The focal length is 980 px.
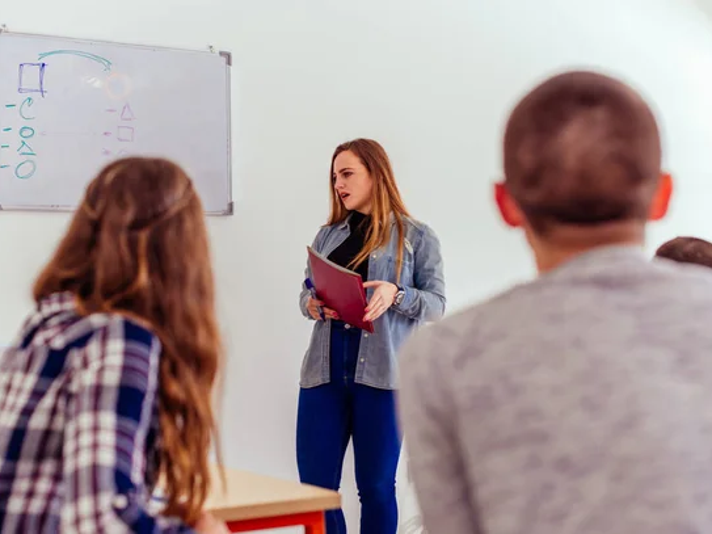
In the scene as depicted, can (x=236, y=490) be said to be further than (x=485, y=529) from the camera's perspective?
Yes

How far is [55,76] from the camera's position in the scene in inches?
133

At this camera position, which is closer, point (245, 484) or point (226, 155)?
point (245, 484)

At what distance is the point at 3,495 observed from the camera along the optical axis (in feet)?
3.70

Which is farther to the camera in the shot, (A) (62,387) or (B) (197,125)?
(B) (197,125)

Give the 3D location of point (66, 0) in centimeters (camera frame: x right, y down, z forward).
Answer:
(-100, -92, 340)

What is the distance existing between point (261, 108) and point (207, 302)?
8.42 ft

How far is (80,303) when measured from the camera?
1160mm

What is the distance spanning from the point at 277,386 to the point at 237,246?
1.81ft

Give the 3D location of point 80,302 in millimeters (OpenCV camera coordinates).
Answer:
(-325, 42, 1164)

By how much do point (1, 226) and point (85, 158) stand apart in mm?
362

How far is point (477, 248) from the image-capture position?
4.17 metres

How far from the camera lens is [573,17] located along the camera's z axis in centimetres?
435

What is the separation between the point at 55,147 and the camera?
336 centimetres

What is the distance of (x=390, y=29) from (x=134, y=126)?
1.15 meters

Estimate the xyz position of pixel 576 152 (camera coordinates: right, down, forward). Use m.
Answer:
(0.20, -0.10, 0.89)

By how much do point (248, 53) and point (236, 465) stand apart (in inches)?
60.6

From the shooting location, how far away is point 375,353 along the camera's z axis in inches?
123

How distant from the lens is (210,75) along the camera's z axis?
11.9 ft

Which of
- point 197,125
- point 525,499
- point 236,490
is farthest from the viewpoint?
point 197,125

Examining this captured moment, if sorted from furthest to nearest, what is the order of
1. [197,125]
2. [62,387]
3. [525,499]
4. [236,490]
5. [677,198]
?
[677,198], [197,125], [236,490], [62,387], [525,499]

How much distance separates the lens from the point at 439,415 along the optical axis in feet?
3.03

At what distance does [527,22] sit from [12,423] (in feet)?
11.7
